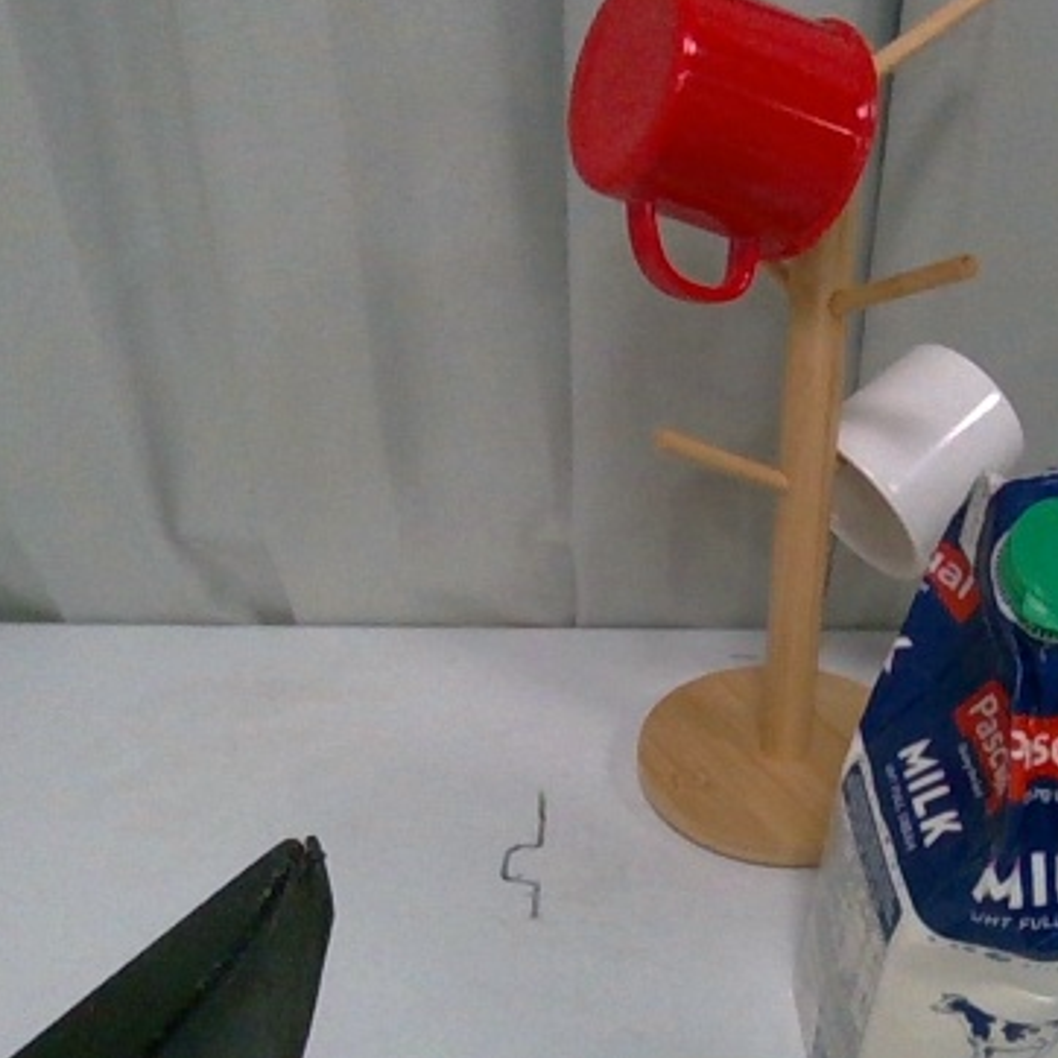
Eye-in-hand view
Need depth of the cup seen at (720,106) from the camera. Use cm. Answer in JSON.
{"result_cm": 31.6}

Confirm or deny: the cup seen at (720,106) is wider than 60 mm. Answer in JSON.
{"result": true}

